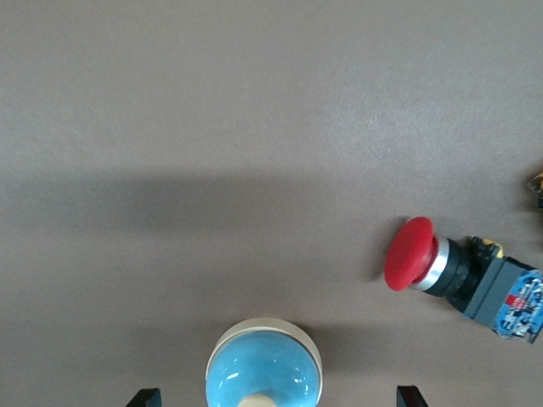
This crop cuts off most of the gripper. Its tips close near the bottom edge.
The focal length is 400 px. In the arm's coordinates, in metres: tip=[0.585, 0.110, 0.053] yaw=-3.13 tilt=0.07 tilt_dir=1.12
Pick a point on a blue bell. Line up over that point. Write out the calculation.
Blue bell: at (263, 380)
Going straight down, the gripper lands at: (284, 361)
Error right in the picture ~ -0.010 m
Error up in the picture ~ -0.007 m
Picture right, in the arm's axes = (cos(yaw), sin(yaw)) = (cos(-3.13), sin(-3.13)) = (-1.000, -0.012)
Picture up, in the arm's axes = (-sin(yaw), cos(yaw)) = (0.012, -1.000)
Move = error right * picture right + error up * picture up = -0.010 * (-1.000, -0.012) + (-0.007) * (0.012, -1.000) = (0.010, 0.007) m
Goal = tip + move = (0.585, 0.110) + (0.010, 0.007) = (0.595, 0.117) m
Distance to move = sqrt(0.010**2 + 0.007**2) = 0.012 m
Lined up before moving (within 0.02 m)? 0.012 < 0.02, so yes
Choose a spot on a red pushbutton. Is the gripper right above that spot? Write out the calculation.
Red pushbutton: at (467, 279)
Going straight down, the gripper lands at: (284, 361)
Error right in the picture ~ 0.087 m
Error up in the picture ~ 0.039 m
Picture right, in the arm's axes = (cos(yaw), sin(yaw)) = (cos(-3.13), sin(-3.13)) = (-1.000, -0.012)
Picture up, in the arm's axes = (-sin(yaw), cos(yaw)) = (0.012, -1.000)
Move = error right * picture right + error up * picture up = 0.087 * (-1.000, -0.012) + 0.039 * (0.012, -1.000) = (-0.087, -0.040) m
Goal = tip + move = (0.585, 0.110) + (-0.087, -0.040) = (0.498, 0.070) m
Distance to move = sqrt((-0.087)**2 + (-0.040)**2) = 0.096 m
Lined up (within 0.02 m)? 0.096 >= 0.02, so no
